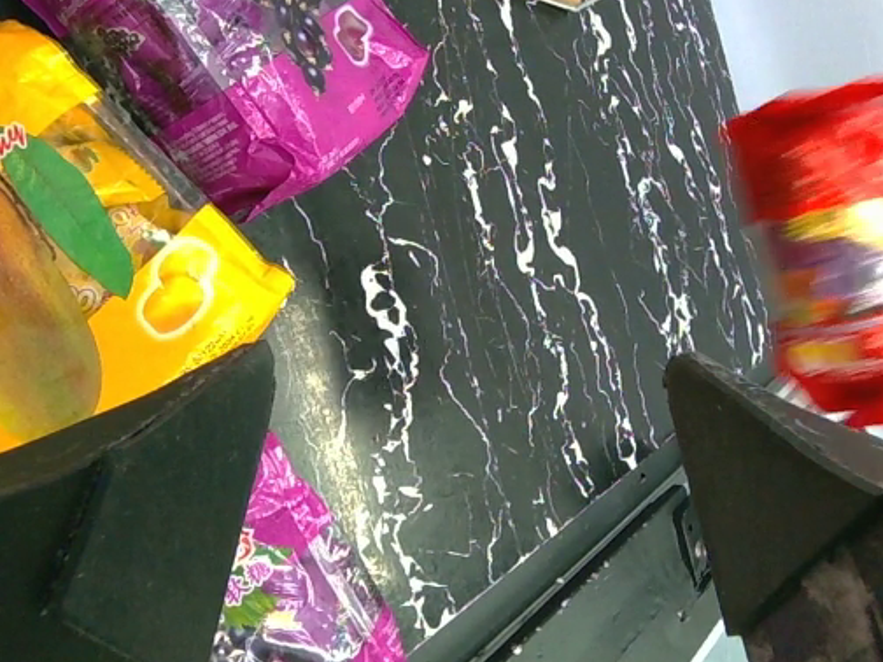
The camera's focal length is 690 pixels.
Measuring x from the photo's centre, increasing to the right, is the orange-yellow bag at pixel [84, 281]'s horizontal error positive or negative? Negative.
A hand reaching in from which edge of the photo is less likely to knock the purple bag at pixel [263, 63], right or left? Right.
